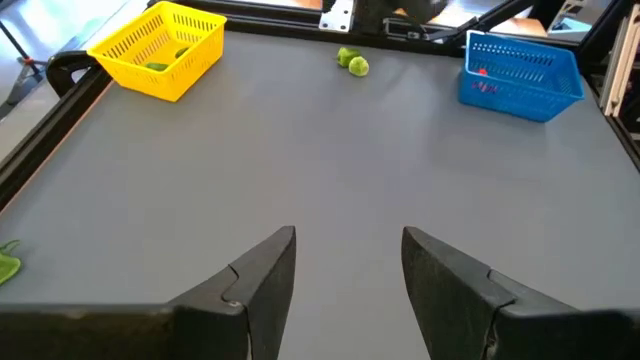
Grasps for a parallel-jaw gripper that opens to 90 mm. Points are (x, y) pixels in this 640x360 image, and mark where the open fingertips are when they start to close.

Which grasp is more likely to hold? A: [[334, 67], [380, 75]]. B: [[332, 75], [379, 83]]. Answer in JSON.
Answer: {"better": "A", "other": "misses"}

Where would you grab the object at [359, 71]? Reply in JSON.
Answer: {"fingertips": [[342, 68], [372, 73]]}

